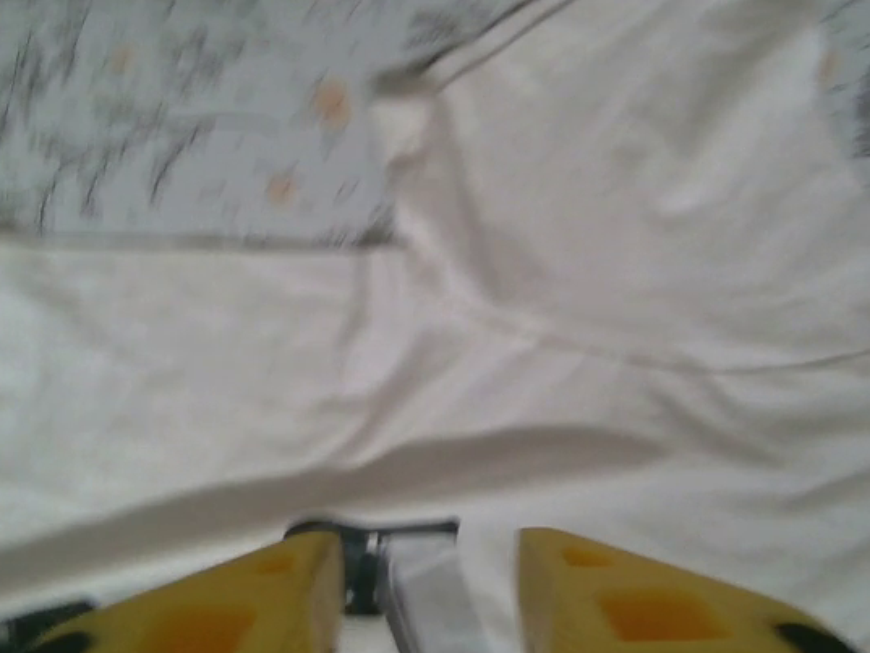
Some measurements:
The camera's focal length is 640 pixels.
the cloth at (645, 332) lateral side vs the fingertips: Right
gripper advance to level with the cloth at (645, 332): 16.9 centimeters
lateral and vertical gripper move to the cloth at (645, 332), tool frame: 9.5 centimeters right, 4.7 centimeters down
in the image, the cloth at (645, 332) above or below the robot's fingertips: Above
